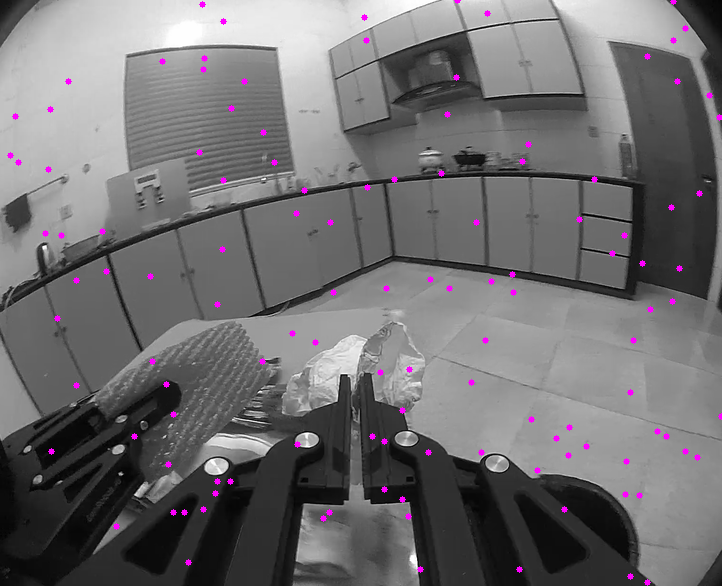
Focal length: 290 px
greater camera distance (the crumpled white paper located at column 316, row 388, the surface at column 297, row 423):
the surface at column 297, row 423
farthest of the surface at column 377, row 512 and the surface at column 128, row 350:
the surface at column 128, row 350
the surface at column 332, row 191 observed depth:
217.9 cm
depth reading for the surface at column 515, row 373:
105.2 cm
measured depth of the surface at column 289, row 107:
232.8 cm
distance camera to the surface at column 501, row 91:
160.2 cm
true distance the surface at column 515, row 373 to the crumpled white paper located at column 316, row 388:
116.4 cm
